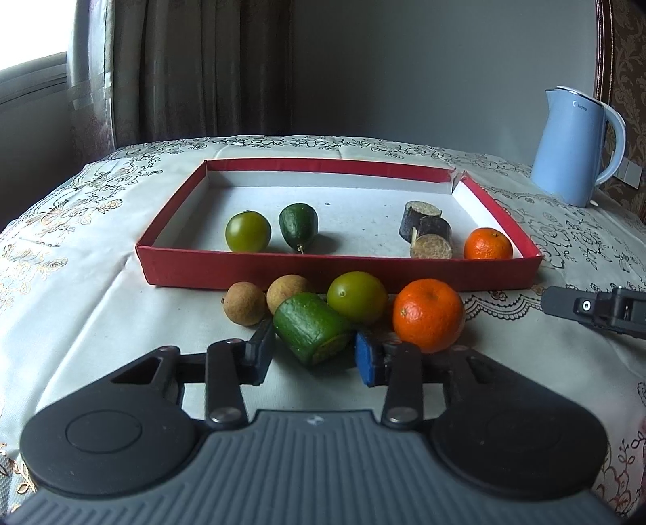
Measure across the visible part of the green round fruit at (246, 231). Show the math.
True size ~ 3.3 cm
Edge pixels: (225, 231), (271, 231)
Size in pixels = 271 - 225 = 46 px
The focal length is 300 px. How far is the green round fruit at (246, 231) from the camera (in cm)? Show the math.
Distance from the camera = focal length * true size / size in pixels = 300 * 3.3 / 46 = 21.5 cm
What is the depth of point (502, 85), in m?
0.811
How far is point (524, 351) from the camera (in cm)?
15.9
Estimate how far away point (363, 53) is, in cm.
97.9
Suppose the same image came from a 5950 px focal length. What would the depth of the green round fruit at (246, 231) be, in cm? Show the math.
Distance from the camera = focal length * true size / size in pixels = 5950 * 3.3 / 46 = 426.8 cm
